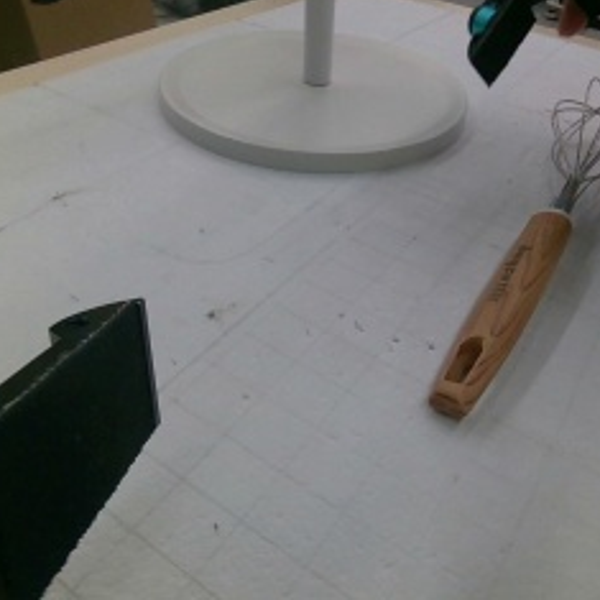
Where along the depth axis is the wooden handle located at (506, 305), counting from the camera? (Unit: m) The camera is 0.219 m from the wooden handle located at (506, 305).
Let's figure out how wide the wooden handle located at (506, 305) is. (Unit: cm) About 2.1 cm across.
